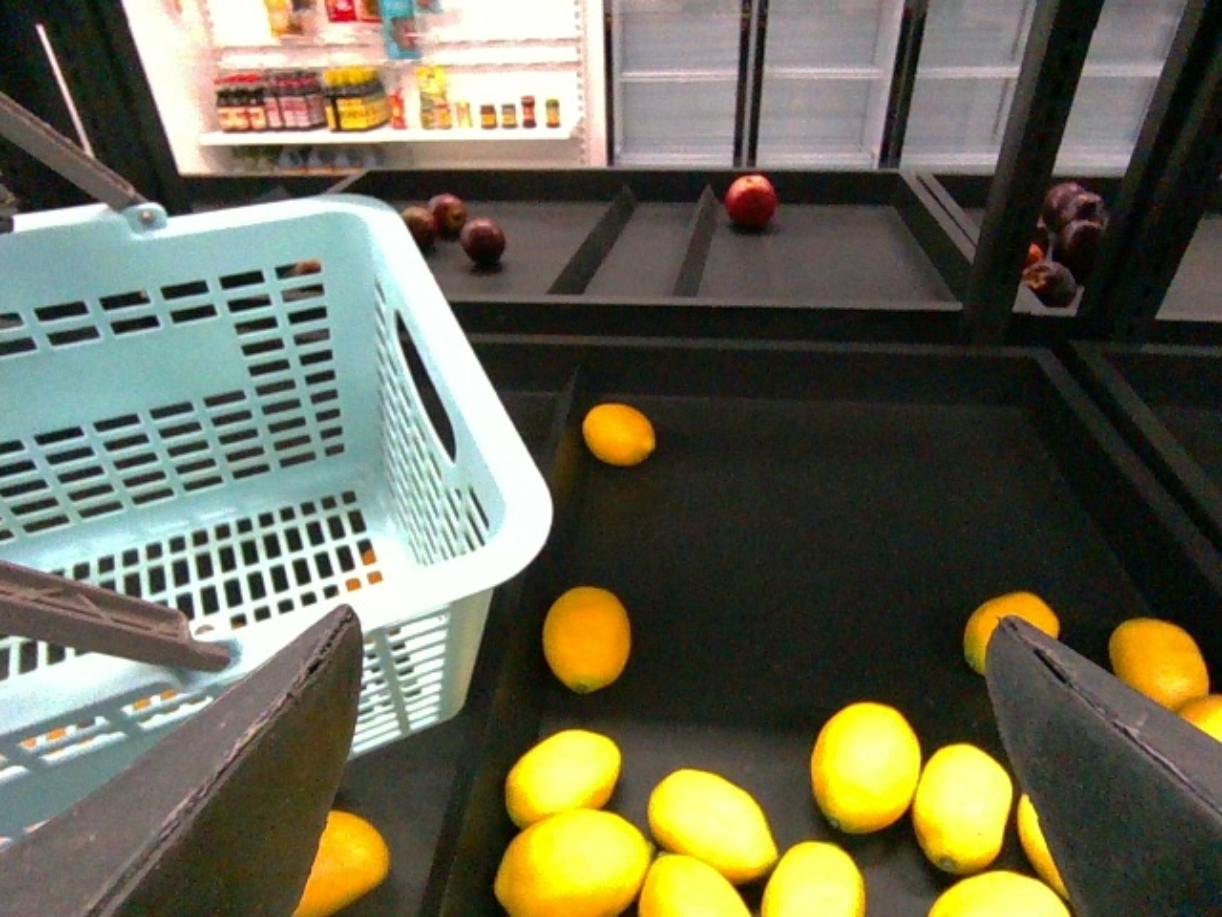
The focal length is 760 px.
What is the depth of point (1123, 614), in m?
0.652
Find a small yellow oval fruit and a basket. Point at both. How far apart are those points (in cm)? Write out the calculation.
Small yellow oval fruit: pixel (867, 749), depth ~ 48.7 cm
Basket: pixel (256, 430), depth ~ 48.2 cm
Difference in the image plane ~ 44.1 cm
Depth difference = 48.7 - 48.2 = 0.5 cm
Total distance = sqrt(difference in the image plane**2 + depth difference**2) = sqrt(44.1**2 + 0.5**2) = 44.1 cm
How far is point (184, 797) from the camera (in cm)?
6.6
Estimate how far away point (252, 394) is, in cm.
46.4
